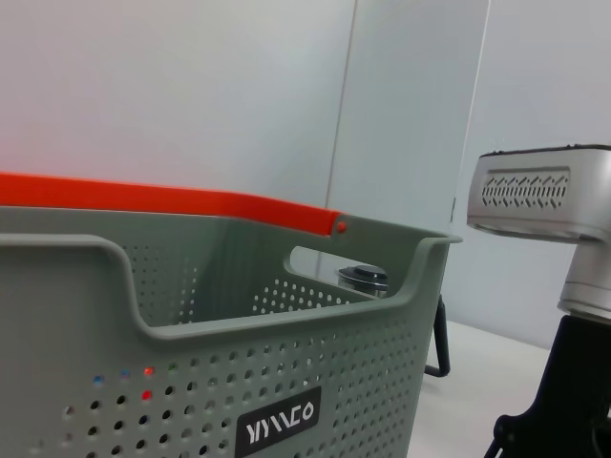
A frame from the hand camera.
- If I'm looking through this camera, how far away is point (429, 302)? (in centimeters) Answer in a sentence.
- The photo places point (429, 302) at a depth of 38.3 cm.
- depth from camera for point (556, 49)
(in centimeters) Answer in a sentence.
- Point (556, 49) sits 88.0 cm from the camera.
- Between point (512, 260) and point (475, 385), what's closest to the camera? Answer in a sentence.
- Between point (512, 260) and point (475, 385), the one that comes first in depth is point (475, 385).
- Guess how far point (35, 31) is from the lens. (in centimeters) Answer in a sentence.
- Looking through the camera, point (35, 31) is about 41.5 cm away.
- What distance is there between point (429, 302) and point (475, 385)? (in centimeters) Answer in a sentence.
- distance from point (429, 302) to point (475, 385) is roughly 35.2 cm
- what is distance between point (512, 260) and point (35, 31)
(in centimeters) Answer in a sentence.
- The estimated distance from point (35, 31) to point (512, 260) is 75.8 cm.
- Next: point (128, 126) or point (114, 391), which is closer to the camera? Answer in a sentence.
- Of point (128, 126) and point (114, 391), the one in front from the camera's view is point (114, 391).
